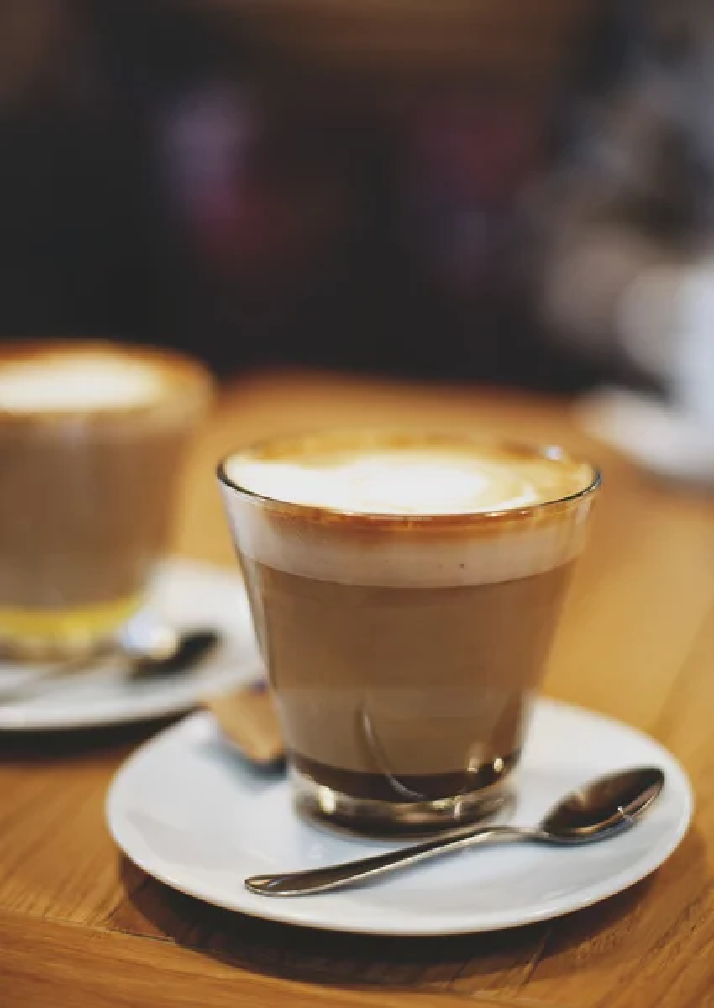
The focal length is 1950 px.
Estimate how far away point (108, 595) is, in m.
0.61
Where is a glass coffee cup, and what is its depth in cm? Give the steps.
Location: (404, 612)
Edge pixels: (404, 830), (407, 434)
Size in pixels = sqrt((407 - 404)^2 + (830 - 434)^2) = 396 px
True size: about 9.5 cm
Depth = focal length * true size / size in pixels = 1950 * 9.5 / 396 = 46.8 cm
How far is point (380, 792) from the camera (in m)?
0.47
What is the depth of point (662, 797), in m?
0.46
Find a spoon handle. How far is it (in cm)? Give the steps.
Location: (380, 864)
Edge pixels: (252, 891), (535, 830)
Size in pixels = sqrt((535 - 252)^2 + (891 - 830)^2) = 289 px
True size: about 6.4 cm
Depth = focal length * true size / size in pixels = 1950 * 6.4 / 289 = 43.2 cm
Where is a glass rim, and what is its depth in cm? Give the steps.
Location: (414, 518)
Edge pixels: (219, 481), (602, 481)
Size in pixels = 602 - 219 = 383 px
True size: about 8.8 cm
Depth = focal length * true size / size in pixels = 1950 * 8.8 / 383 = 44.8 cm
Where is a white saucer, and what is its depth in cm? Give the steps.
Location: (454, 892)
Edge pixels: (111, 832), (681, 837)
Size in pixels = sqrt((681 - 111)^2 + (837 - 832)^2) = 570 px
True size: about 13.2 cm
Depth = focal length * true size / size in pixels = 1950 * 13.2 / 570 = 45.2 cm
